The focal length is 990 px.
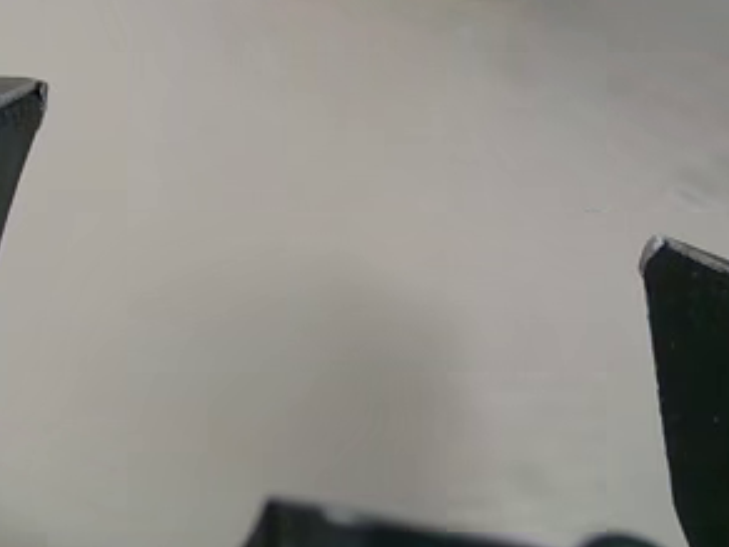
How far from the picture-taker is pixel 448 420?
11.7cm

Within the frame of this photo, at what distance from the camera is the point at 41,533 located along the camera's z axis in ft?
0.253

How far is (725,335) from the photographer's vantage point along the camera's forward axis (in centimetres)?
9.2

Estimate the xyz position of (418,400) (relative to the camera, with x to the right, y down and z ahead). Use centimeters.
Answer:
(0.6, 1.5, 11.8)

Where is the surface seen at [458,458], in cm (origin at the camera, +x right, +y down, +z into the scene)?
(1.0, 2.1, 11.5)

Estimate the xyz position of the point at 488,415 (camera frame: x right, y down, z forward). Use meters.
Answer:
(0.014, 0.016, 0.118)

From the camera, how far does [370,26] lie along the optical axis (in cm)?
14.9

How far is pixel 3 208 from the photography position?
0.261 feet

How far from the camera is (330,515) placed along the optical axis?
5.2 centimetres

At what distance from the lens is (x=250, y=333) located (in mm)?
116

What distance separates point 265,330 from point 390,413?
1.7 cm

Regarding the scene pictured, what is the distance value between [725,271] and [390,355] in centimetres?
4.2

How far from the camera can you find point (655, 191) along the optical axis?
0.146 meters

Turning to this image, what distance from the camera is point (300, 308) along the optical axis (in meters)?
0.121
